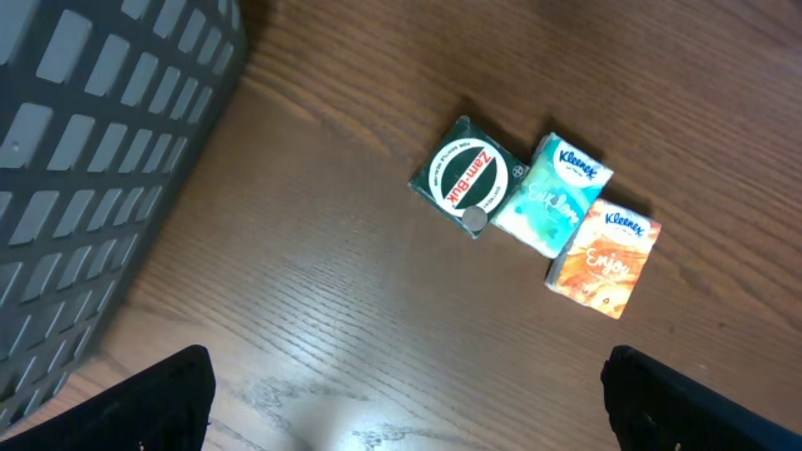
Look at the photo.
Operator: Would the teal tissue pack at (541, 214) go between two walls 10 centimeters apart?
[A] No
[B] Yes
Robot: B
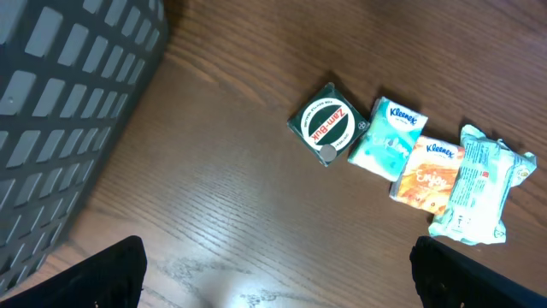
Operator: Would the dark green box at (327, 124) go between two walls 10 centimeters apart?
[A] Yes
[B] No
Robot: A
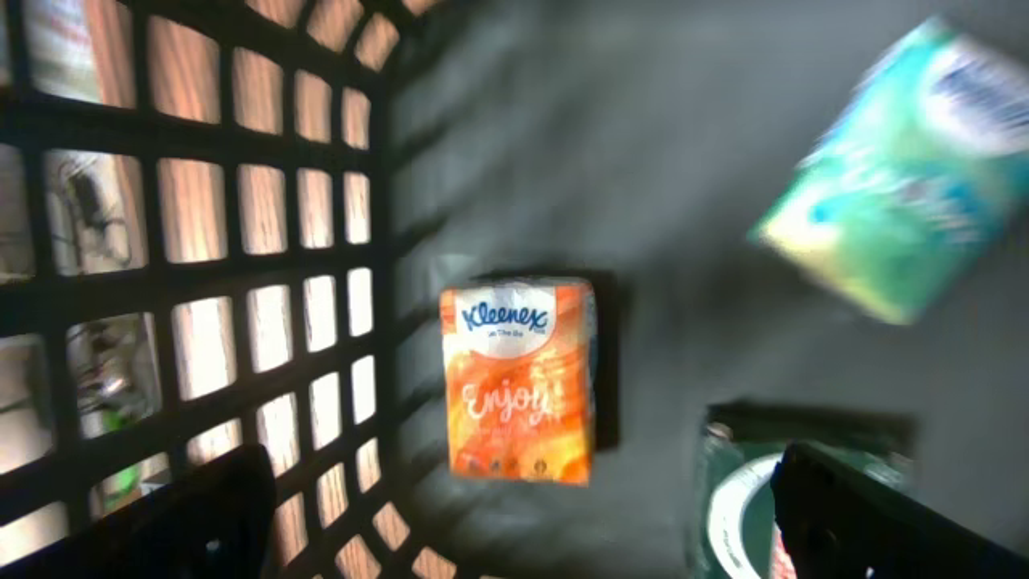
Operator: Would the packet at (520, 324) go between two walls 2.6 centimeters apart?
[A] Yes
[B] No
Robot: B
